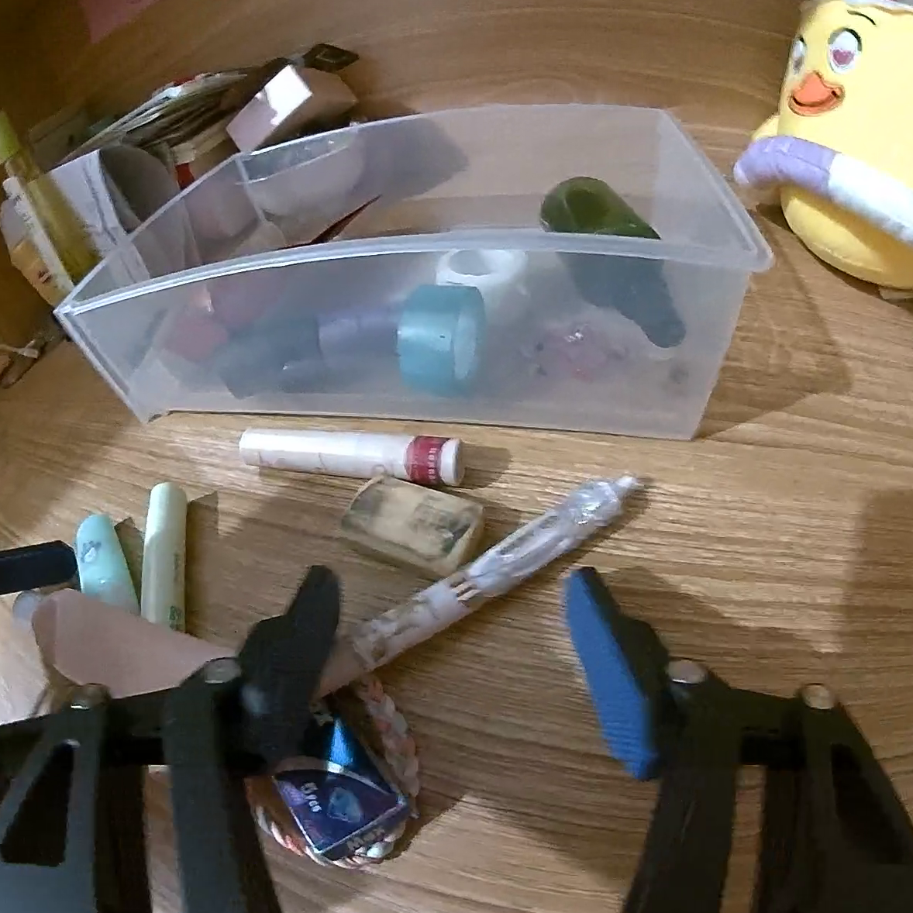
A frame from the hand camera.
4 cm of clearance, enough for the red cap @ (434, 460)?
yes
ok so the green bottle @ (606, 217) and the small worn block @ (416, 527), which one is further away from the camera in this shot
the green bottle
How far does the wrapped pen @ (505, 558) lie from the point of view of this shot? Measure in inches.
4.8 in
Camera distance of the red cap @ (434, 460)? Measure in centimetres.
14.6 cm
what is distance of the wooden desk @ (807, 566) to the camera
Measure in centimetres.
11.4 cm
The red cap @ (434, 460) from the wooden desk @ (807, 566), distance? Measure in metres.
0.123 m
